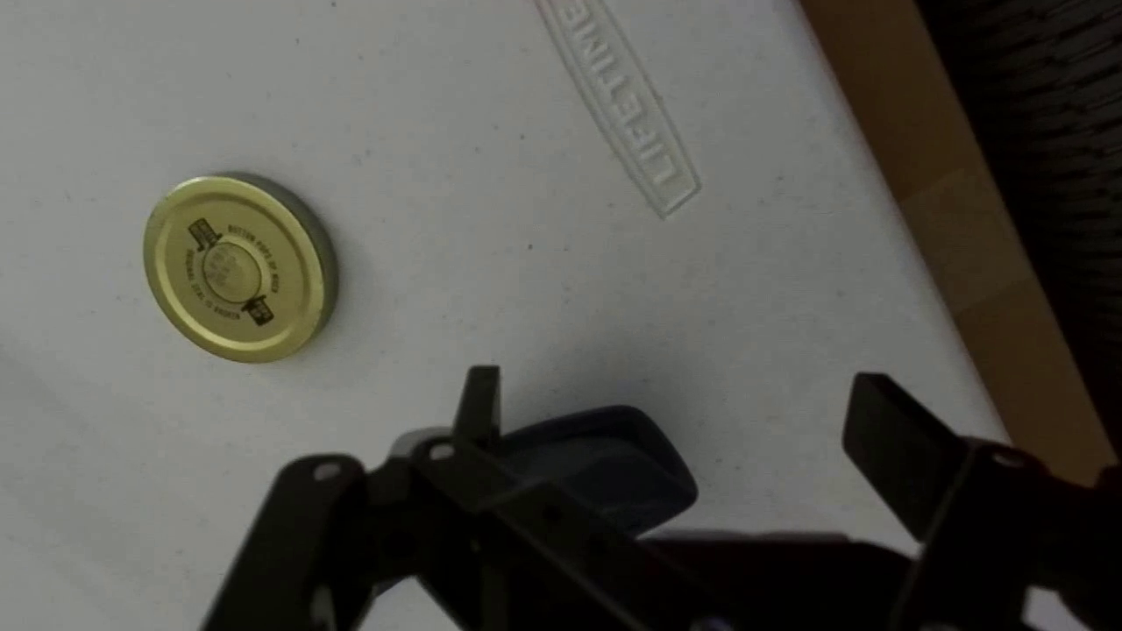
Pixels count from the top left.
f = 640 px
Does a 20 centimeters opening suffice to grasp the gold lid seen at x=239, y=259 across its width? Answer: Yes
